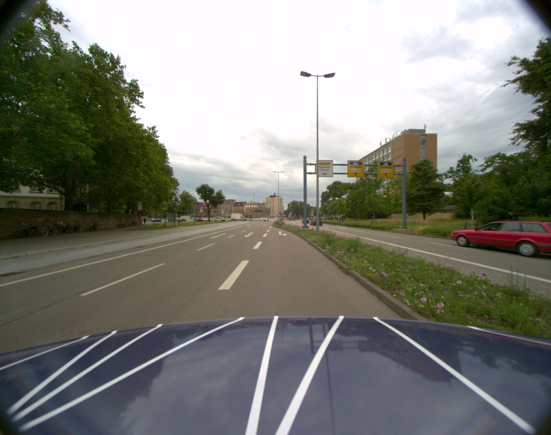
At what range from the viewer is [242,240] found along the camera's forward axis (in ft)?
48.9

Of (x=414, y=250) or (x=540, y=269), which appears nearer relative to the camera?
(x=540, y=269)

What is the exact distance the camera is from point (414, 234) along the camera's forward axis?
58.1 feet

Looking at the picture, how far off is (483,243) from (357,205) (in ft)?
146

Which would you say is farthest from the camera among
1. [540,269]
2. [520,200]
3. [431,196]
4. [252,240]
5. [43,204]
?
[43,204]

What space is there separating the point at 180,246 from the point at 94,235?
11563mm

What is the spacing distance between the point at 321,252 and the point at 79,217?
25713 mm

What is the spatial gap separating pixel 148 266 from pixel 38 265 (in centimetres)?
503

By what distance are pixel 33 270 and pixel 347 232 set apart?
860 inches

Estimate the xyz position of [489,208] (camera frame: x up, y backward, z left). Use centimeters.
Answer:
(116, -1948, -2146)

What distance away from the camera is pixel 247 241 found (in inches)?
557

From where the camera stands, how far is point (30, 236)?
14.6 m

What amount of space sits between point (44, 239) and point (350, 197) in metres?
52.3

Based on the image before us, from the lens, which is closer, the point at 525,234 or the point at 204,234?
the point at 525,234

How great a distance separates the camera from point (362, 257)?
257 inches

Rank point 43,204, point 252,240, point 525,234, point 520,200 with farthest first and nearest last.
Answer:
point 43,204, point 520,200, point 252,240, point 525,234

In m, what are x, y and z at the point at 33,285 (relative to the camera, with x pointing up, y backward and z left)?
(-1.89, -5.59, 7.03)

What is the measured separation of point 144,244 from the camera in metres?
14.1

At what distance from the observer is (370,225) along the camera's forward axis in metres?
28.2

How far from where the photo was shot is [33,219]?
15293 mm

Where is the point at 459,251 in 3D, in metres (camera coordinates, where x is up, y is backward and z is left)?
(-1.55, -9.48, -8.97)

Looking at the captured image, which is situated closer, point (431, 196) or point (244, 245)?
point (244, 245)

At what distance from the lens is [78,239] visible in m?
14.7
